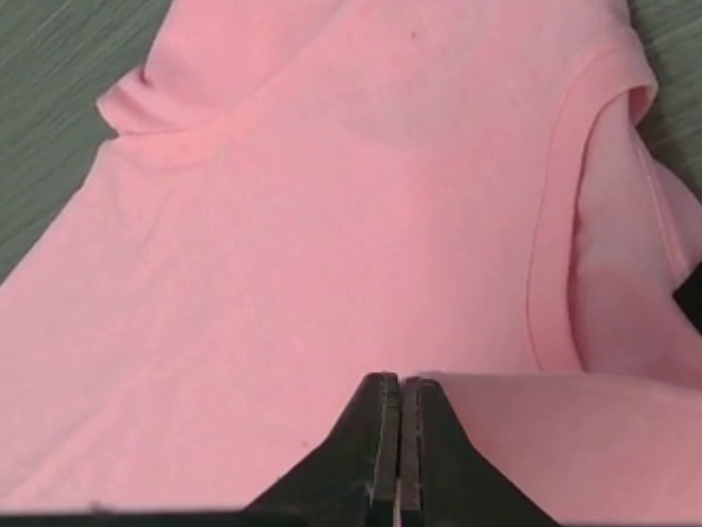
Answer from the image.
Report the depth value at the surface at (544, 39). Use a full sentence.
In this image, the depth of the surface at (544, 39) is roughly 27.4 centimeters.
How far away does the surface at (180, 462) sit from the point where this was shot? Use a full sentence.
The distance between the lens and the surface at (180, 462) is 41.7 centimeters.
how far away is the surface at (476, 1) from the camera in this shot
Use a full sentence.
The surface at (476, 1) has a depth from the camera of 29.4 centimeters.
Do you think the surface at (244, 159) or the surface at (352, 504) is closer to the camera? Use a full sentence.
Of the surface at (352, 504) and the surface at (244, 159), the one nearer the lens is the surface at (352, 504).
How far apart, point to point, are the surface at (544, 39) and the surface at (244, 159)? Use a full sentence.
The Euclidean distance from the surface at (544, 39) to the surface at (244, 159) measures 15.3 centimeters.
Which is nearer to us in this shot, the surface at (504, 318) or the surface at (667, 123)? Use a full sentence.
In the depth comparison of the surface at (504, 318) and the surface at (667, 123), the closer one is the surface at (667, 123).
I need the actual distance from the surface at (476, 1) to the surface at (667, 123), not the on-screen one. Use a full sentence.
distance from the surface at (476, 1) to the surface at (667, 123) is roughly 8.2 centimeters
